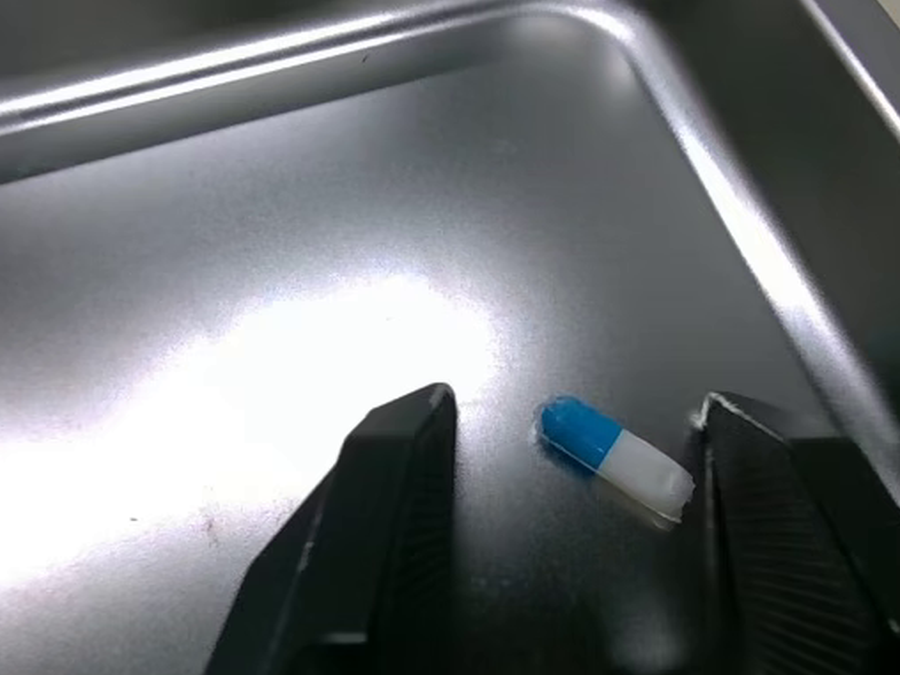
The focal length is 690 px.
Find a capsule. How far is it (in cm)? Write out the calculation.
Pixel: (573, 427)
Edge pixels: (544, 408), (686, 501)
Size in pixels = sqrt((686 - 544)^2 + (501 - 408)^2) = 170 px
True size ≈ 2.4 cm
Depth = focal length * true size / size in pixels = 690 * 2.4 / 170 = 9.7 cm
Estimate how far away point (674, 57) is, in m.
0.13
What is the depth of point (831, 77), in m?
0.11
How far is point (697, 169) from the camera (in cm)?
12.4
